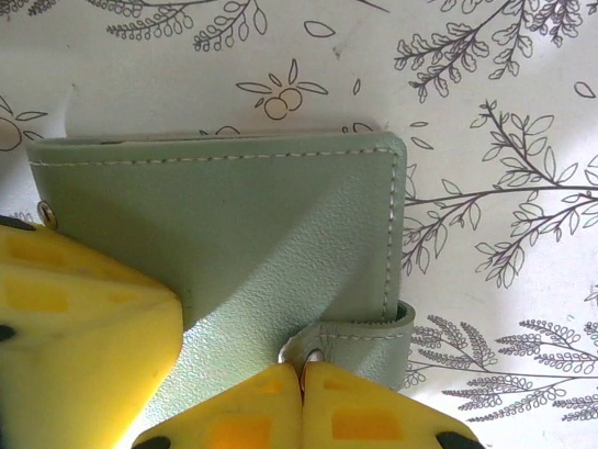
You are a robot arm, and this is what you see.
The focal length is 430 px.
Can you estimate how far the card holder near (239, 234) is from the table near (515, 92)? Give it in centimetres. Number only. 6.9
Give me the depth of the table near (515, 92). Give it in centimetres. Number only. 9.6
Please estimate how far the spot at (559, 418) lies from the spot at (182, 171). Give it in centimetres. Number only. 13.0
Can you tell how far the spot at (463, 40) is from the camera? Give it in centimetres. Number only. 9.2
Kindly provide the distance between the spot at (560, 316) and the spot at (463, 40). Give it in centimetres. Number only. 7.8
